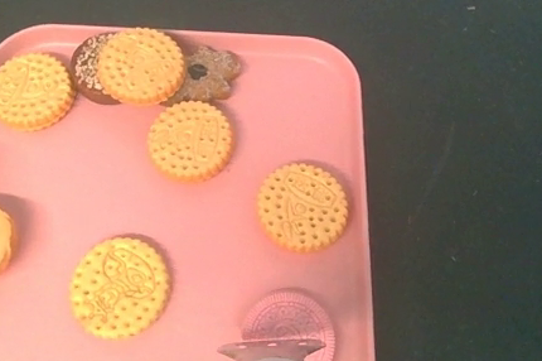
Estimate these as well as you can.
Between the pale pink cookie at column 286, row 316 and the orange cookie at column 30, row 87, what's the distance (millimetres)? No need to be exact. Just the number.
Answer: 187
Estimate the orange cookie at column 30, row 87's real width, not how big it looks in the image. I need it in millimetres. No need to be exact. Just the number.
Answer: 46
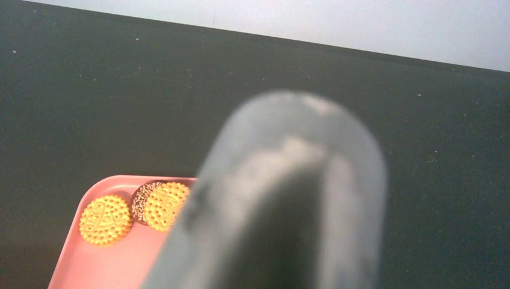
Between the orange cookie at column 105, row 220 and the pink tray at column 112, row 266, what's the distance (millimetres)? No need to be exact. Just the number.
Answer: 42
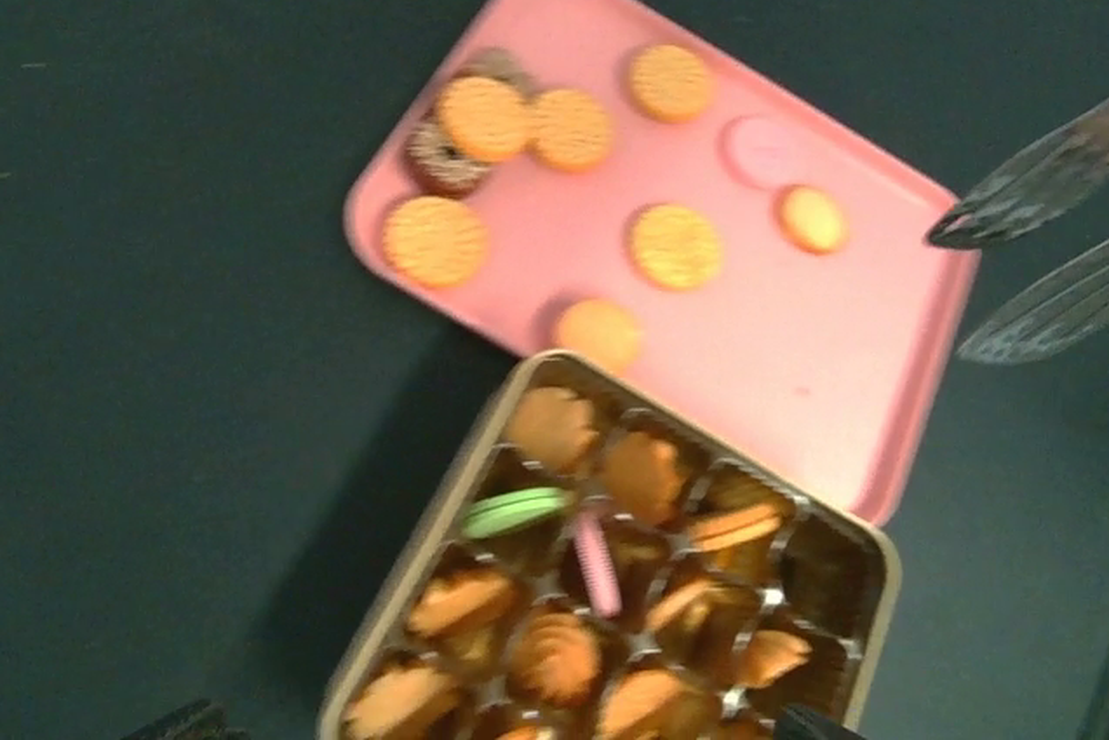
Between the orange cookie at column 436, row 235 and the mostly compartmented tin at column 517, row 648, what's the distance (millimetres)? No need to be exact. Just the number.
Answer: 187
